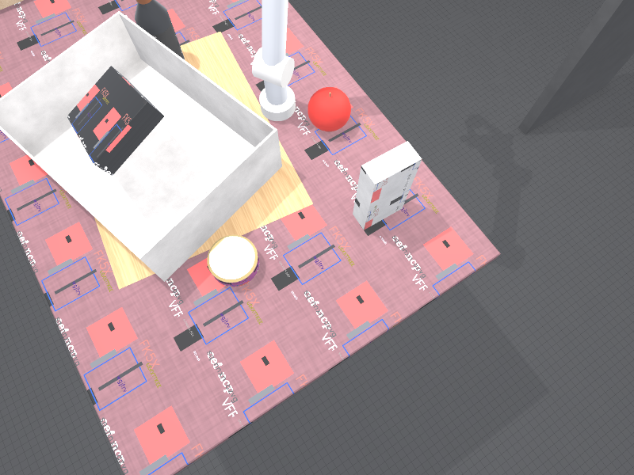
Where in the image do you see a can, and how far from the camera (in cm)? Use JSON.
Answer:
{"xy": [233, 260], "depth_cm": 77.9}

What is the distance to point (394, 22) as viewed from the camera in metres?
1.965

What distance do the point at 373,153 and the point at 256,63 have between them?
270 millimetres

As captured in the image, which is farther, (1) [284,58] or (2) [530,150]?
(2) [530,150]

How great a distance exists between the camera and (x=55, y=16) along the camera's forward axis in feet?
3.358

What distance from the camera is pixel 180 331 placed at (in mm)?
771

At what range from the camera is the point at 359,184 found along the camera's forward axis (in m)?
0.736

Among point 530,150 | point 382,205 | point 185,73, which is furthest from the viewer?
point 530,150

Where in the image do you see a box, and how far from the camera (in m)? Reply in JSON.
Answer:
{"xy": [385, 184], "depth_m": 0.701}

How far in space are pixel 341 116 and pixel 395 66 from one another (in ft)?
3.785

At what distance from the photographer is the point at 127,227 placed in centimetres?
83.5

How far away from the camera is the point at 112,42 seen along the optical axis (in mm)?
897

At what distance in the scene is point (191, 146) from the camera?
897 mm

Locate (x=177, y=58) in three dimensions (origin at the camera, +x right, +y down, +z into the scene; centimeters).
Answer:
(-24.8, -31.9, 83.3)

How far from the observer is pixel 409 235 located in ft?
2.737

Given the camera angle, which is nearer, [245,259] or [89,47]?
[245,259]

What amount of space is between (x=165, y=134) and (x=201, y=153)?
0.085 m

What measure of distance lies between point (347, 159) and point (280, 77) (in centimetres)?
19.7

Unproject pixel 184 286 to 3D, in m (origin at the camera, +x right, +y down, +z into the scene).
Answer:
(-0.227, 0.083, 0.799)
